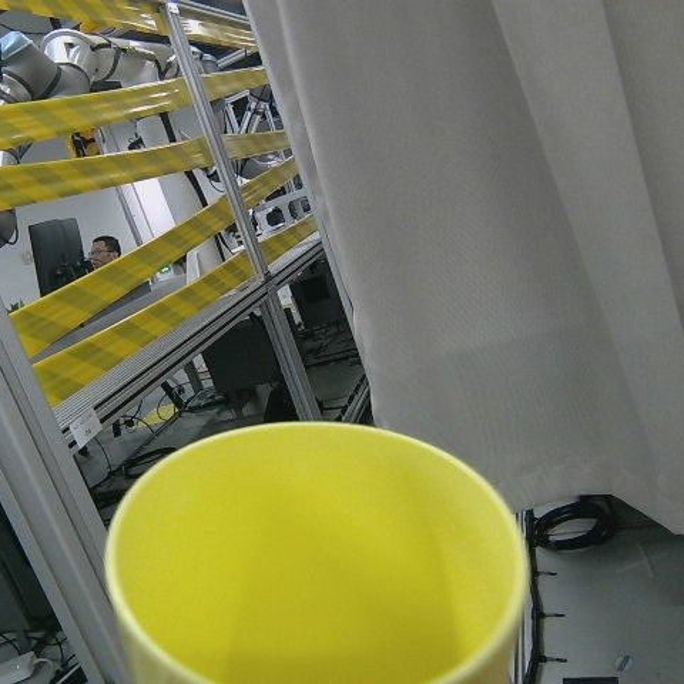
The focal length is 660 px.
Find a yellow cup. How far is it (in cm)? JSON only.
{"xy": [284, 552], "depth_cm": 15.9}
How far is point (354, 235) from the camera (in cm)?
83.4
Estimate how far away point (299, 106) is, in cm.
82.3
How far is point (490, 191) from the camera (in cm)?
80.2
